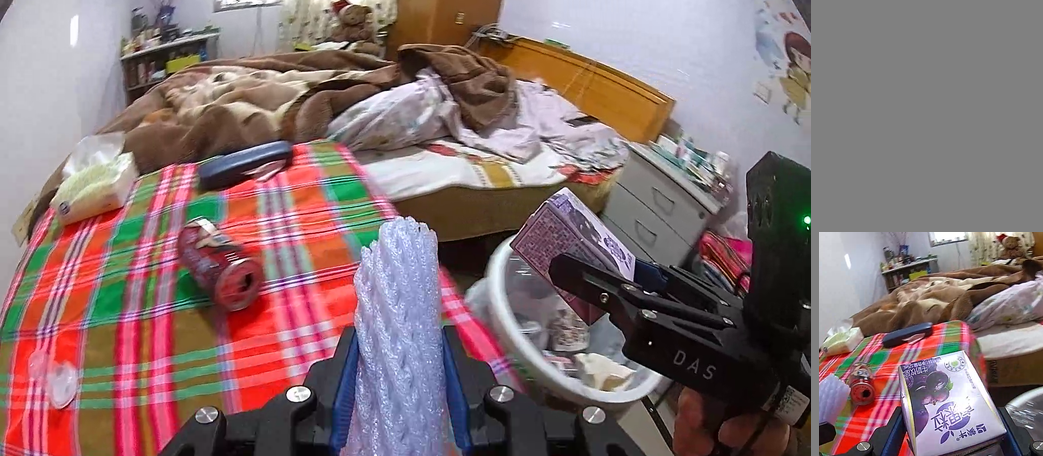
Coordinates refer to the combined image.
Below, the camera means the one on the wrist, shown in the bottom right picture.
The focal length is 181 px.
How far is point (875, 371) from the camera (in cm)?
38.4
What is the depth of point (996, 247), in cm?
205.7
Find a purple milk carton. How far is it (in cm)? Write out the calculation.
Position in the image: (949, 403)
Opposite edges: (905, 424), (988, 395)
Apparent size = sqrt((988 - 905)^2 + (424 - 395)^2) = 88 px
True size: about 5.0 cm
Distance from the camera = focal length * true size / apparent size = 181 * 5.0 / 88 = 10.3 cm
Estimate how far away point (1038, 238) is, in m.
1.617
